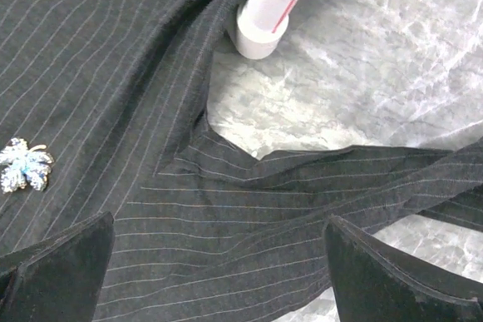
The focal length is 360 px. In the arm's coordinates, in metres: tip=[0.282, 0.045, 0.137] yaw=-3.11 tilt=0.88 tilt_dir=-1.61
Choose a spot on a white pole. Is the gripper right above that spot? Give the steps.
White pole: at (262, 31)
Spot straight below the gripper: (211, 205)
Offset right in the picture ≈ 0.032 m
Offset up in the picture ≈ 0.111 m
Picture right, in the arm's axes = (cos(yaw), sin(yaw)) = (cos(-3.11), sin(-3.11)) = (-1.000, -0.032)
Picture up, in the arm's axes = (-sin(yaw), cos(yaw)) = (0.032, -1.000)
Move = offset right × picture right + offset up × picture up = 0.032 × (-1.000, -0.032) + 0.111 × (0.032, -1.000) = (-0.028, -0.112) m
Goal = tip + move = (0.282, 0.045) + (-0.028, -0.112) = (0.254, -0.067) m
Length of the move = √((-0.028)² + (-0.112)²) = 0.115 m
Lined up (within 0.02 m)? 0.115 ≥ 0.02, so no
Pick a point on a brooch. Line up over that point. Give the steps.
Brooch: at (22, 166)
Spot straight below the gripper: (211, 205)
Offset right in the picture ≈ -0.136 m
Offset up in the picture ≈ 0.028 m
Picture right, in the arm's axes = (cos(yaw), sin(yaw)) = (cos(-3.11), sin(-3.11)) = (-1.000, -0.032)
Picture up, in the arm's axes = (-sin(yaw), cos(yaw)) = (0.032, -1.000)
Move = offset right × picture right + offset up × picture up = -0.136 × (-1.000, -0.032) + 0.028 × (0.032, -1.000) = (0.137, -0.024) m
Goal = tip + move = (0.282, 0.045) + (0.137, -0.024) = (0.419, 0.021) m
Length of the move = √(0.137² + (-0.024)²) = 0.139 m
Lined up to begin with (within 0.02 m)? 0.139 ≥ 0.02, so no
